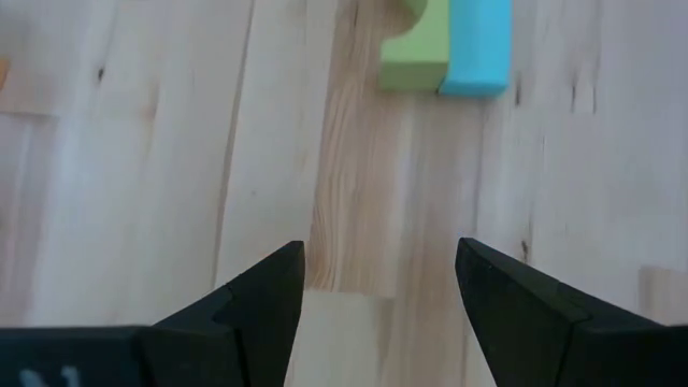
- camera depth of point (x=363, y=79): 176 mm
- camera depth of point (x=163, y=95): 181 mm
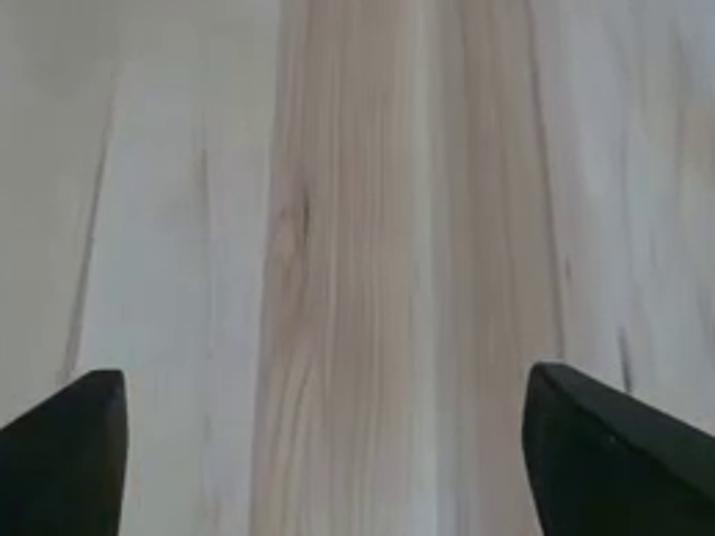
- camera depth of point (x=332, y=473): 211 mm
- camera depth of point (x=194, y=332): 218 mm
